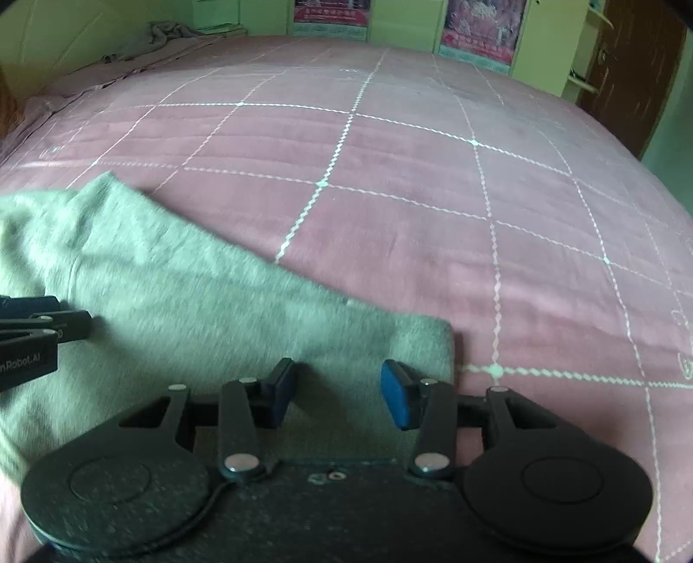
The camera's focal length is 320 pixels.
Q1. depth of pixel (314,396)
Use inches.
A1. approximately 5.6in

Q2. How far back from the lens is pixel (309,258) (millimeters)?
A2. approximately 194mm

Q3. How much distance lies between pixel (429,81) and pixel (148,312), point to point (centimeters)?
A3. approximately 62.9cm

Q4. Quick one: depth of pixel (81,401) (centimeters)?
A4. approximately 11.7cm

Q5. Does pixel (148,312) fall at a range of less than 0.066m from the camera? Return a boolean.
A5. false

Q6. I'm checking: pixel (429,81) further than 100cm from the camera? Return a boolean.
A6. false

